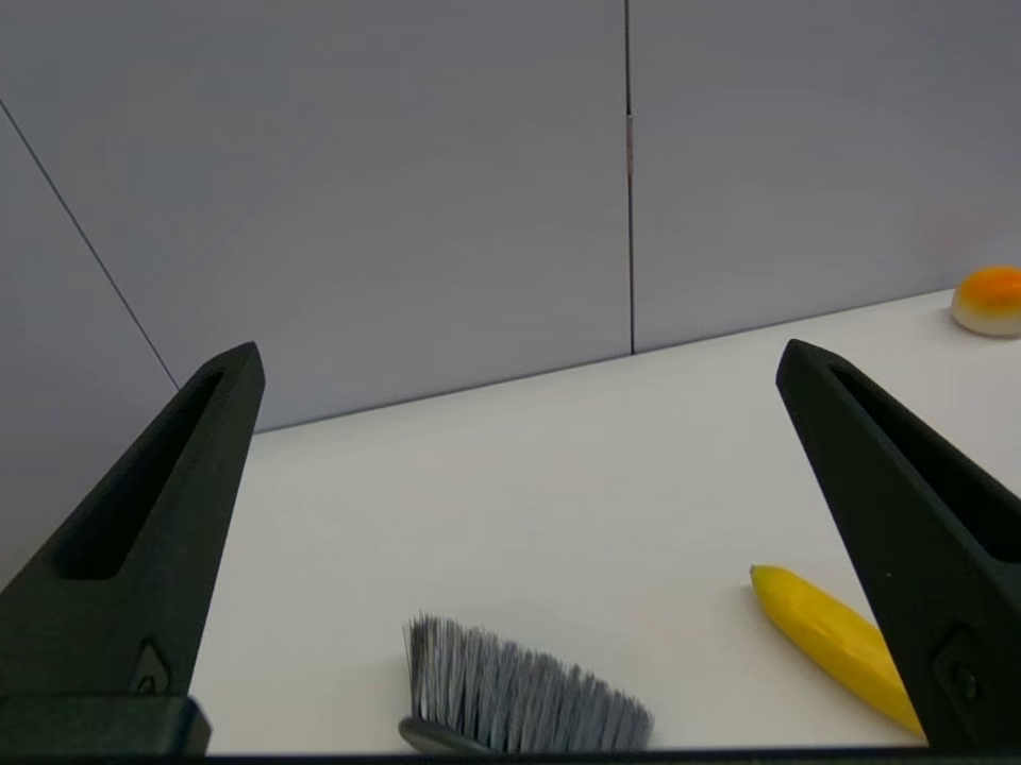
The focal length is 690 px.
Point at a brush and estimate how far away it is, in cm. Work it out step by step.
Pixel: (503, 702)
Endpoints: (410, 683), (633, 698)
Size in the image = √((633 − 410)² + (698 − 683)²) = 224 px
Real size ≈ 12.7 cm
Depth = focal length × real size ÷ size in the image = 690 × 12.7 ÷ 224 = 39.1 cm
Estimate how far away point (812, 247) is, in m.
0.584
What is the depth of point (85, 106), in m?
0.436
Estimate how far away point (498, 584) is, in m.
0.484
